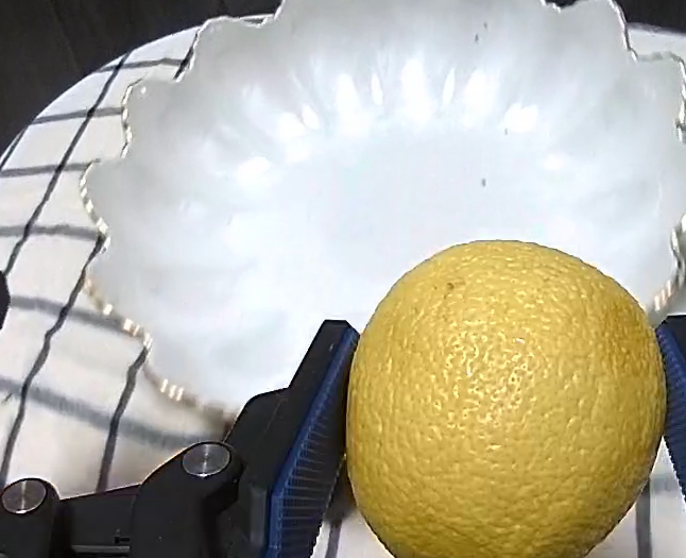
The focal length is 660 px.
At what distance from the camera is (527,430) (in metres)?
0.087

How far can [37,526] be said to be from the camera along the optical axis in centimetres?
7.1

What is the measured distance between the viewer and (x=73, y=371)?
0.318m

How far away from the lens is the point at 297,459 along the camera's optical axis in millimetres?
84

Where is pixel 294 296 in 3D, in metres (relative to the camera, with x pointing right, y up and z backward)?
(-0.023, -0.009, -0.317)

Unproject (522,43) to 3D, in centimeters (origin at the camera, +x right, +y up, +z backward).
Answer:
(10.0, 13.3, -34.3)

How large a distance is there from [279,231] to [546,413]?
267 mm

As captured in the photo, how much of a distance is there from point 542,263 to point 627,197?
208 mm

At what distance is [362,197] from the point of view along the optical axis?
0.348 meters

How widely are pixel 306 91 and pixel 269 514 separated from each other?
0.330 m

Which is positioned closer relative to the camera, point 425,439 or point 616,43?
point 425,439

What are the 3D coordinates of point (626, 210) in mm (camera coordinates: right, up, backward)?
(129, 29, -279)

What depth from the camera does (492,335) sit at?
9.3 centimetres

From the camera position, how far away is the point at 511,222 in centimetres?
31.3

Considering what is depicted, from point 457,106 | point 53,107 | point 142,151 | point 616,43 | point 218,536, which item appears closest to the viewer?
point 218,536

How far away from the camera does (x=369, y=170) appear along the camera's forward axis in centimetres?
35.7

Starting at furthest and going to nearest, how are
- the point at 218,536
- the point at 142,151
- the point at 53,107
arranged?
the point at 53,107, the point at 142,151, the point at 218,536

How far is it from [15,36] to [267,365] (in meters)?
0.988

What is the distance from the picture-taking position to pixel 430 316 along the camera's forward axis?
0.099 metres

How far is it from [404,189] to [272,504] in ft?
0.915

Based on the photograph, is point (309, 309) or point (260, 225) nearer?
point (309, 309)

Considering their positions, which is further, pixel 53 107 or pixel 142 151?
pixel 53 107
